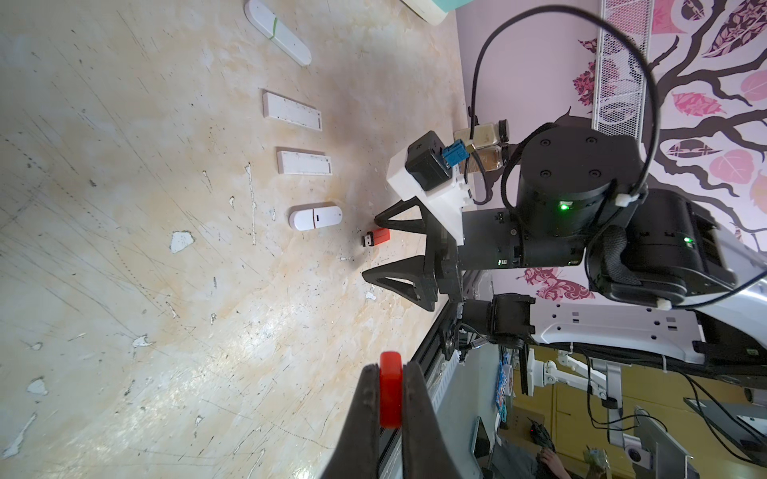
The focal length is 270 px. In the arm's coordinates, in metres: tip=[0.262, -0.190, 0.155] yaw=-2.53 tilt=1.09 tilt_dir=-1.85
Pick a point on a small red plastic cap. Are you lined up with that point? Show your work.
Small red plastic cap: at (390, 363)
Where the gripper would land, going straight down: (203, 328)
Error right in the image: about -0.005 m (measured in the arm's xy plane; from this camera angle, the point appears right of the landing spot)
Error up in the image: about 0.008 m (measured in the arm's xy plane; from this camera angle, the point appears below the landing spot)
Image right, in the arm's axes = (cos(yaw), sin(yaw)) = (cos(-2.53), sin(-2.53)) = (-0.819, -0.574)
Image up, in the arm's axes = (-sin(yaw), cos(yaw)) = (0.574, -0.819)
Move = error right * image right + error up * image up = -0.005 * (-0.819, -0.574) + 0.008 * (0.574, -0.819) = (0.009, -0.004) m
New position = tip + move = (0.262, -0.190) + (0.009, -0.004) = (0.271, -0.194) m
Distance to move = sqrt(0.009^2 + (-0.004)^2) = 0.010 m
Lined up (within 0.02 m)? 0.010 < 0.02, so yes
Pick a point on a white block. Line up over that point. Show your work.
White block: at (281, 108)
Where the gripper would land, going straight down: (203, 328)
Error right in the image: about 0.040 m
Error up in the image: about 0.158 m
Image right, in the arm's axes = (cos(yaw), sin(yaw)) = (cos(-2.53), sin(-2.53)) = (-0.819, -0.574)
Image up, in the arm's axes = (-sin(yaw), cos(yaw)) = (0.574, -0.819)
Move = error right * image right + error up * image up = 0.040 * (-0.819, -0.574) + 0.158 * (0.574, -0.819) = (0.058, -0.152) m
New position = tip + move = (0.262, -0.190) + (0.058, -0.152) = (0.320, -0.342) m
Distance to move = sqrt(0.058^2 + (-0.152)^2) = 0.163 m
Lined up already (within 0.02 m)? 0.163 >= 0.02, so no
